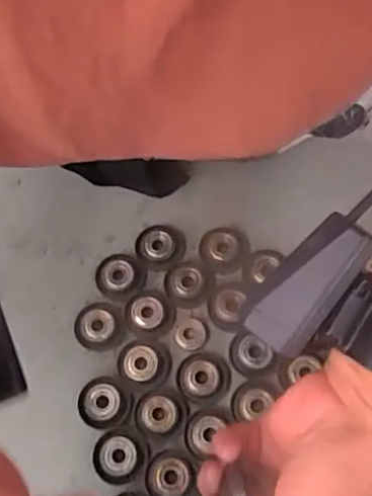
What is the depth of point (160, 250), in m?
0.40
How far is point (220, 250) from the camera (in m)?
0.40
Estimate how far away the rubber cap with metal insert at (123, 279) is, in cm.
39.7
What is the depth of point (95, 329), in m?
0.38
